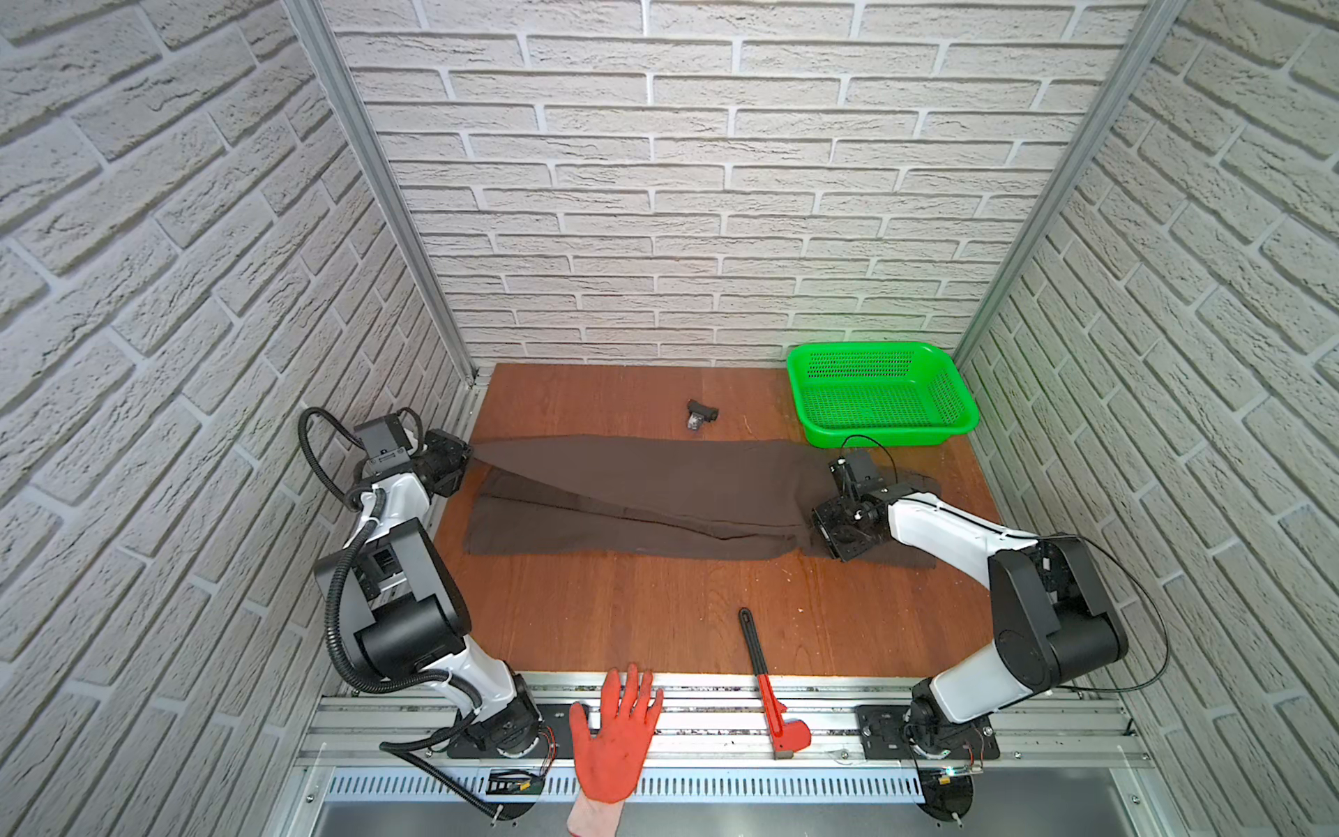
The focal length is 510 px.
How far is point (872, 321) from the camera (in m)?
1.183
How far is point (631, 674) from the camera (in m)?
0.795
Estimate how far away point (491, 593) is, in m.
0.894
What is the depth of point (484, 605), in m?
0.876
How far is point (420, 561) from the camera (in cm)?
47.1
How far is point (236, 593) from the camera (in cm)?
62.4
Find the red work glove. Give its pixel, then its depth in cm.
(618, 754), 71.8 cm
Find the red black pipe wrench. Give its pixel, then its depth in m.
(787, 736), 0.743 m
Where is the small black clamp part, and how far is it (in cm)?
(697, 413), 113.7 cm
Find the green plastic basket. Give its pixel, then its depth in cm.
(903, 393), 121.9 cm
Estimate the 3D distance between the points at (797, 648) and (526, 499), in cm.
55.8
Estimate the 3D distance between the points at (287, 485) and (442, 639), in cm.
41.5
